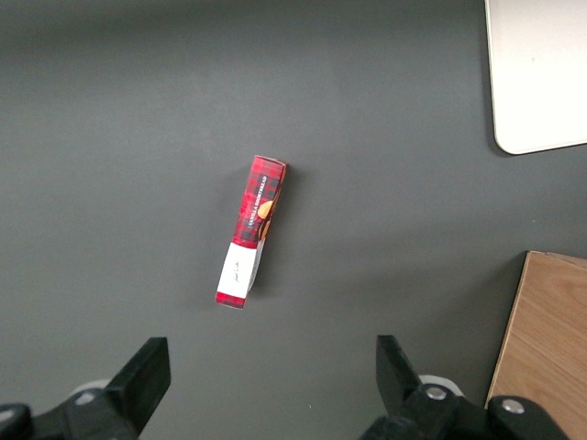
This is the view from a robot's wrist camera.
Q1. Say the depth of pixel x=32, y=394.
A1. Around 61.9cm.

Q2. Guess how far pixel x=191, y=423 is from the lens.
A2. Around 62.7cm.

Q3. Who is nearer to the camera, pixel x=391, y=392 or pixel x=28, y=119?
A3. Pixel x=391, y=392.

